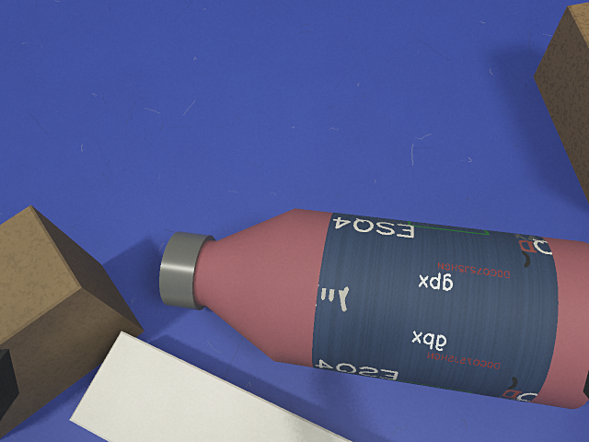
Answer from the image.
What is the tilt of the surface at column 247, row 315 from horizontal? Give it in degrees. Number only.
55
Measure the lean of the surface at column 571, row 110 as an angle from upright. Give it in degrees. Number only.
0
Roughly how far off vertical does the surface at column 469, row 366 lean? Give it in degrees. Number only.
34
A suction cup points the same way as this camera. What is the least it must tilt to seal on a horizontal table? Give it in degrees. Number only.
26
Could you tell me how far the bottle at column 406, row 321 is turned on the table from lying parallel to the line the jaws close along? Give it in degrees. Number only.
10
